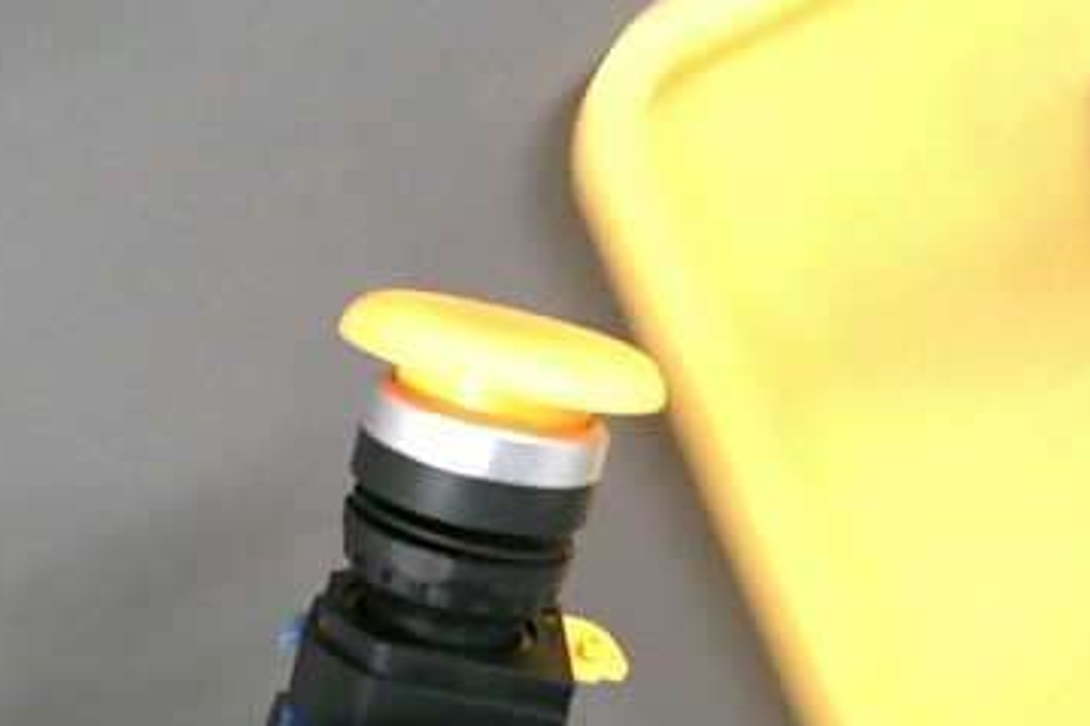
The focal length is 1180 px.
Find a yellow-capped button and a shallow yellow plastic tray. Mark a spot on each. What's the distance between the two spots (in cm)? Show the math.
Yellow-capped button: at (496, 366), depth ≈ 13.0 cm
Shallow yellow plastic tray: at (1064, 527), depth ≈ 39.2 cm
Difference across the image ≈ 20.6 cm
Depth difference = 39.2 − 13.0 = 26.2 cm
Distance = √(difference across the image² + depth difference²) = √(20.6² + 26.2²) = 33.3 cm
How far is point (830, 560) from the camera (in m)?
0.383
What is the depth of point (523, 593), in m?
0.135
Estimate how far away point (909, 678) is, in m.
0.398
